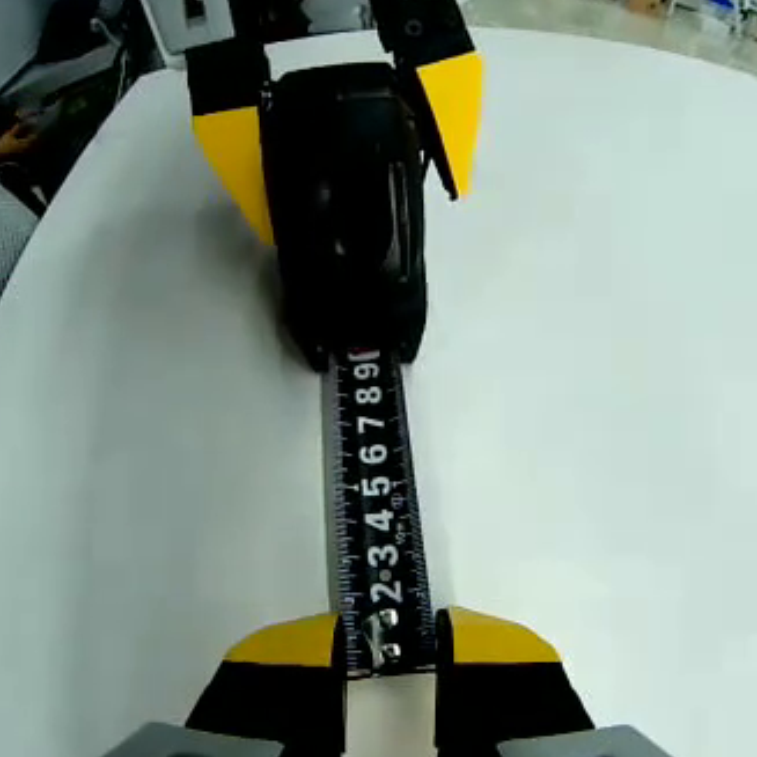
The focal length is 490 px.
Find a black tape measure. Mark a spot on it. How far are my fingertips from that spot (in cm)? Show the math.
Where the fingertips would meet: at (411, 591), depth: about 12.5 cm
Black tape measure: at (385, 609), depth: about 10.6 cm
Forward = object depth - fingertip depth = 10.6 - 12.5 = -1.9 cm
Right of the fingertips: about -0.7 cm
Down from the fingertips: about -0.4 cm
Straight-line distance = sqrt(forward^2 + right^2 + down^2) = sqrt((-1.9)^2 + (-0.7)^2 + (-0.4)^2) = 2.1 cm
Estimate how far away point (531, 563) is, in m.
0.138
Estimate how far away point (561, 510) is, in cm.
14.6
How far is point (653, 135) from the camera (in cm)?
25.9
